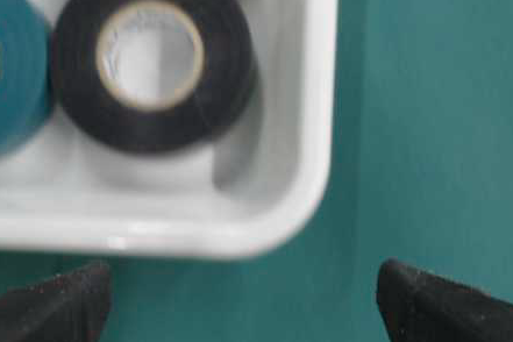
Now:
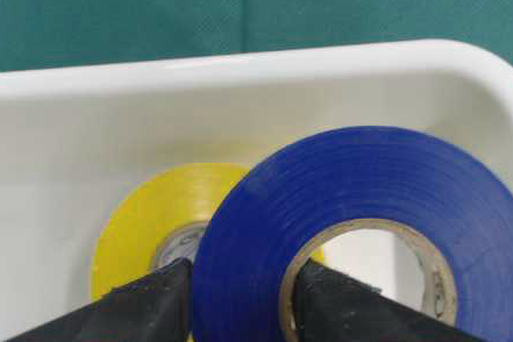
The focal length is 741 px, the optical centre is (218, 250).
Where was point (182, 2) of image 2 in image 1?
out of view
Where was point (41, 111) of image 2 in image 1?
out of view
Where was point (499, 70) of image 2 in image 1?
out of view
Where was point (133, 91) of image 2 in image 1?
out of view
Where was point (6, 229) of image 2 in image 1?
out of view
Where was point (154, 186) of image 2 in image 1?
out of view
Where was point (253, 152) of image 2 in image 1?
out of view
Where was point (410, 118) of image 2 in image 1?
out of view
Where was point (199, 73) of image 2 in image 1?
out of view
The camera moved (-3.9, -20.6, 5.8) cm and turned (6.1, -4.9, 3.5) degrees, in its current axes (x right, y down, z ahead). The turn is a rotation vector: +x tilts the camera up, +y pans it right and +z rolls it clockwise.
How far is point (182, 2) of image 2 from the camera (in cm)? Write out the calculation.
Match in image 1: out of view, so can't triangulate
Depth by eye ≈ 26.3 cm
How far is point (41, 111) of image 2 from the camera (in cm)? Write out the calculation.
Match in image 1: out of view, so can't triangulate
Depth by eye ≈ 22.6 cm
